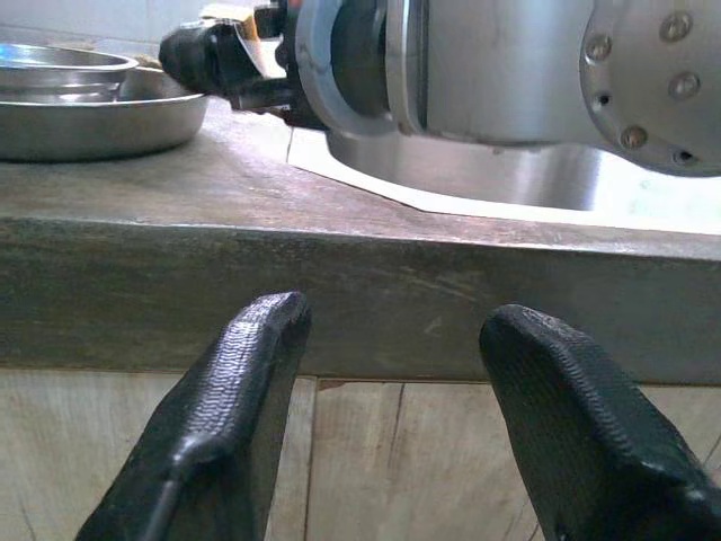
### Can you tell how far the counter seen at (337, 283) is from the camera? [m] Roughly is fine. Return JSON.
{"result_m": 0.20}

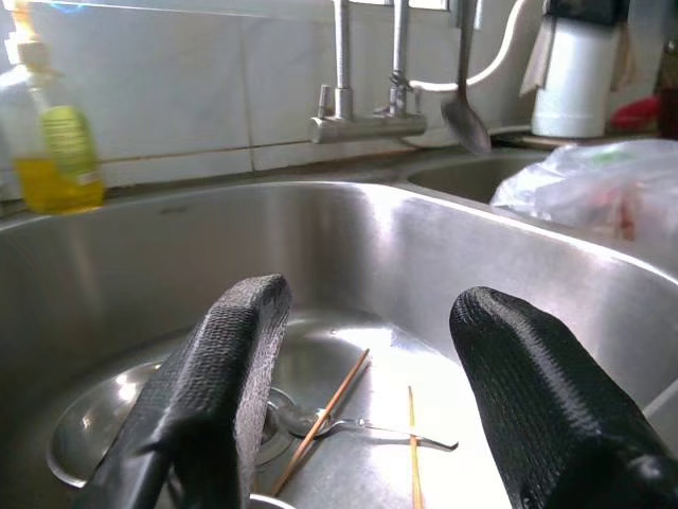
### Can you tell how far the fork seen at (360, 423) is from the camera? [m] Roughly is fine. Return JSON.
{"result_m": 0.44}

